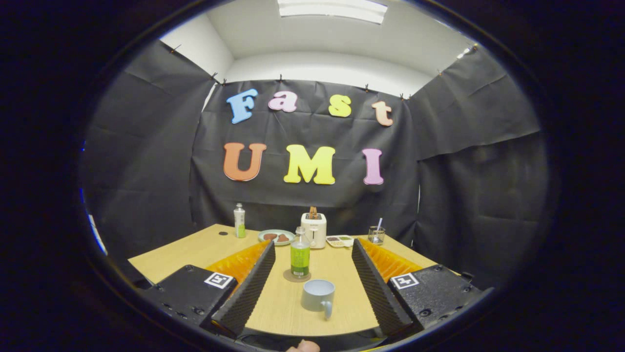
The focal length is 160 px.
| depth of the bottle near <299, 255> | 42.6 cm |
| the coaster near <296, 279> depth value | 41.4 cm |
| the cup near <318, 296> to the coaster near <296, 279> dist | 19.3 cm |
| farther object (the cup near <318, 296> | the spot at <219, 244>) | the spot at <219, 244> |
| closest between the spot at <381, 118> and the spot at <306, 221> | the spot at <306, 221> |
| range to the spot at <302, 173> | 105.8 cm |
